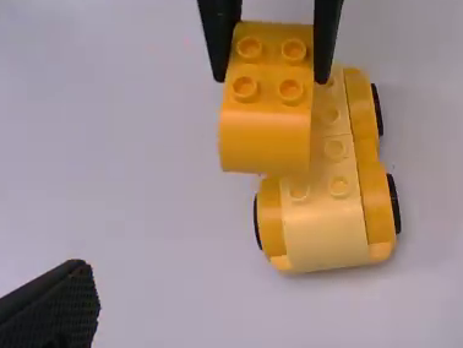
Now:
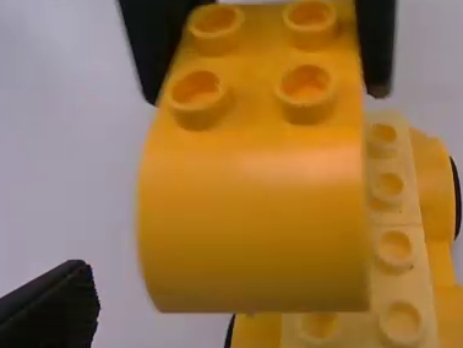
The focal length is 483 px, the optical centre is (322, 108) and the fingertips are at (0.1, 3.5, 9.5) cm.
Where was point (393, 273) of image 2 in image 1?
[334, 162]
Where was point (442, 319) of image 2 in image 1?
[362, 181]
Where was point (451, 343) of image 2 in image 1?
[367, 193]
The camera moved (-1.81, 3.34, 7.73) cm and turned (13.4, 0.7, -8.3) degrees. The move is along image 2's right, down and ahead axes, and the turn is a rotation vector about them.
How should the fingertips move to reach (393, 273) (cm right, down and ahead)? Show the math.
In image 1: (334, 162)
Lens distortion: small
With the camera's turn undone = (334, 162) rotated by (-13.4, -0.7, 8.3) degrees = (312, 282)
Disparity in x = 312 - 393 = -81 px
Pixels from centre = 312 - 322 = -10 px
Depth = (focal length × move right - pixels from centre × move ahead) / disparity = (483 × (-1.81) - (-10) × 7.73) / (-81) = (-874.23 - (-77.3)) / (-81) = -796.93 / (-81) = 9.8 cm
Right of the camera = (x - centre x) × depth / focal length = (393 - 322) × 9.8 / 483 = 1.4 cm
Down from the camera = (y - centre y) × depth / focal length = (273 - 108) × 9.8 / 483 = 3.3 cm
Offset = (right, down, depth) - fingertips = (1.4, 3.3, 9.8) - (0.1, 3.5, 9.5) = (1.3, -0.2, 0.3) cm
Would closing now pinch that exact spot? yes
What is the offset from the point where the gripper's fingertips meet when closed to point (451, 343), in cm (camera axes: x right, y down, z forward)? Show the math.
In image 1: (367, 193)
Lens distortion: small
With the camera's turn undone = (367, 193) rotated by (-13.4, -0.7, 8.3) degrees = (342, 322)
Disparity in x = 342 - 451 = -109 px
Pixels from centre = 342 - 322 = 20 px
Depth = (focal length × move right - pixels from centre × move ahead) / disparity = (483 × (-1.81) - 20 × 7.73) / (-109) = (-874.23 - 154.6) / (-109) = -1028.83 / (-109) = 9.4 cm
Right of the camera = (x - centre x) × depth / focal length = (451 - 322) × 9.4 / 483 = 2.5 cm
Down from the camera = (y - centre y) × depth / focal length = (343 - 108) × 9.4 / 483 = 4.6 cm
Offset = (right, down, depth) - fingertips = (2.5, 4.6, 9.4) - (0.1, 3.5, 9.5) = (2.4, 1.1, -0.1) cm
Would closing now pinch that exact spot? maybe
